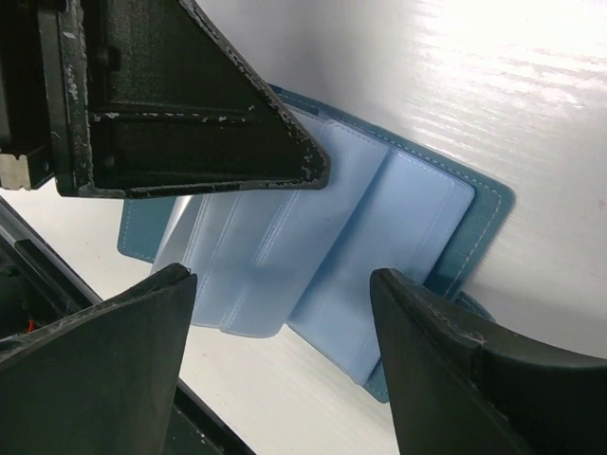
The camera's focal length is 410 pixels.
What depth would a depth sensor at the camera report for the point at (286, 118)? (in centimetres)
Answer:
13.6
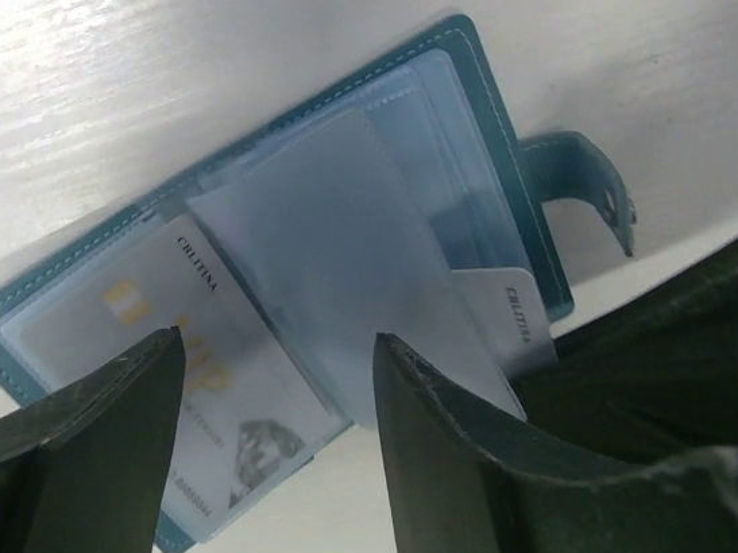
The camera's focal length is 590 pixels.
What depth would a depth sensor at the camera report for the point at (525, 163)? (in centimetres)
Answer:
17.2
